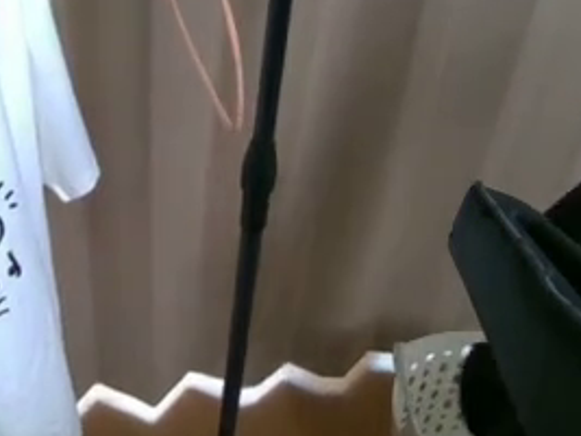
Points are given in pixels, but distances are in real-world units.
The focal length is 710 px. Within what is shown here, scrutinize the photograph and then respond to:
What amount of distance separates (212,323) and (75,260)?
325mm

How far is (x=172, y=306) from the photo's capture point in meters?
1.268

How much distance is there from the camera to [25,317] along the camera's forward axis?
2.483ft

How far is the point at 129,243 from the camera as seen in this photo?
1.154 m

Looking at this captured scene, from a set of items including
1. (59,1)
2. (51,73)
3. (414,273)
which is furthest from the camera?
(414,273)

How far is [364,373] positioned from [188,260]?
56.7 centimetres

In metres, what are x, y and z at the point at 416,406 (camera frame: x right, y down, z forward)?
(0.214, 0.333, 1.318)

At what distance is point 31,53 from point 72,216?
465 mm

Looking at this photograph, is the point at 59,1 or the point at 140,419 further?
the point at 140,419

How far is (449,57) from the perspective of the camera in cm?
117.0

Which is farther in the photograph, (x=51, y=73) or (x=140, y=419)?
(x=140, y=419)

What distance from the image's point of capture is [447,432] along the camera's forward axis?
140.3 centimetres

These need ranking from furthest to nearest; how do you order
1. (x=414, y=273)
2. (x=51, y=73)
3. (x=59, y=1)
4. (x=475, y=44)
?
1. (x=414, y=273)
2. (x=475, y=44)
3. (x=59, y=1)
4. (x=51, y=73)

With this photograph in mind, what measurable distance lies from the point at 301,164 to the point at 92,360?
55.1cm

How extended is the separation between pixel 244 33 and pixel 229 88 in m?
0.087

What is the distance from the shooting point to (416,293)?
149.2cm

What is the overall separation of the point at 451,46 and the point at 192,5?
0.419m

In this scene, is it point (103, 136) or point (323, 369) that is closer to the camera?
point (103, 136)

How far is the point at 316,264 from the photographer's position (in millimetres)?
1353

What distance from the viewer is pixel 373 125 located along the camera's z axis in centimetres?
119.2

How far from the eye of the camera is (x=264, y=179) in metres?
0.698

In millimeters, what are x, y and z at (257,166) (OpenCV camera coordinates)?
(-34, -49, 690)

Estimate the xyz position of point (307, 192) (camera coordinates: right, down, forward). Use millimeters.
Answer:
(22, -42, 1223)
